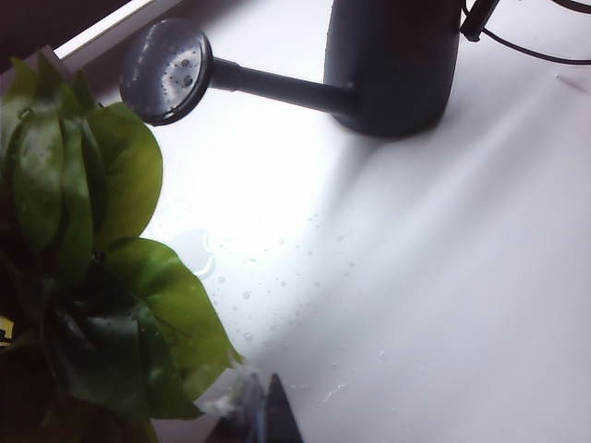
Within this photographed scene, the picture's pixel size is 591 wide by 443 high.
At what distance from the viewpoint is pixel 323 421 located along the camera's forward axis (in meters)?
0.330

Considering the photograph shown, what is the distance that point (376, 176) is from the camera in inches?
16.81

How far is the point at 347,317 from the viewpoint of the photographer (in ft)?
1.198

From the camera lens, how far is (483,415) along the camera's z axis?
32.0cm

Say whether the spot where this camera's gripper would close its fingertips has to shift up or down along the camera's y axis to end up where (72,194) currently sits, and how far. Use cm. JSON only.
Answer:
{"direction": "up", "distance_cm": 4.8}

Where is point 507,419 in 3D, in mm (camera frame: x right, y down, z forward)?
(154, 149, 317)

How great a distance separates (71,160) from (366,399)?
0.278 metres

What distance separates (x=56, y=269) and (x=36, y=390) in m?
0.044

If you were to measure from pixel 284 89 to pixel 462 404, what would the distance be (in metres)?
0.285

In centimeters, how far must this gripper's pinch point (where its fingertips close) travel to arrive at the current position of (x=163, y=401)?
8.4

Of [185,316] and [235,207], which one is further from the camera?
[235,207]

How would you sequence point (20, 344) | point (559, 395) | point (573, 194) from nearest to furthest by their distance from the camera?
1. point (20, 344)
2. point (559, 395)
3. point (573, 194)

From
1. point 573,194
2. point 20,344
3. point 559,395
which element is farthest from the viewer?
point 573,194

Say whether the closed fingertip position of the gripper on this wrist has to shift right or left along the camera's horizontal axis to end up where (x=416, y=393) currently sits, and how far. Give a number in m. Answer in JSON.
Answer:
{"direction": "right", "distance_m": 0.098}

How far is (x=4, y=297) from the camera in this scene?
15.2cm

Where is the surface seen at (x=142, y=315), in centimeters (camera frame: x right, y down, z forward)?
(-6.2, 3.6, 16.3)

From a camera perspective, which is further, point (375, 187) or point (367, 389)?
point (375, 187)

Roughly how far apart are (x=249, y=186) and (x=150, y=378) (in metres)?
0.296

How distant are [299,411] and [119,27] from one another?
51.8cm

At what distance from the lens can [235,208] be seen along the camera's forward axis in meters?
0.429

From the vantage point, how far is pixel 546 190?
15.71 inches

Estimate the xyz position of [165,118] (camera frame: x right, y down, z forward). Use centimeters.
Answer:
(-9.0, -6.8, 27.5)

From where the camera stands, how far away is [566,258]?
36.7 centimetres

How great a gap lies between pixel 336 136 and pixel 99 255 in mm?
329

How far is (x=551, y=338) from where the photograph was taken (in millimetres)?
340

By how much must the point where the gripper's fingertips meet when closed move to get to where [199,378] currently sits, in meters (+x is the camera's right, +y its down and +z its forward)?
(-0.033, 0.025, 0.075)
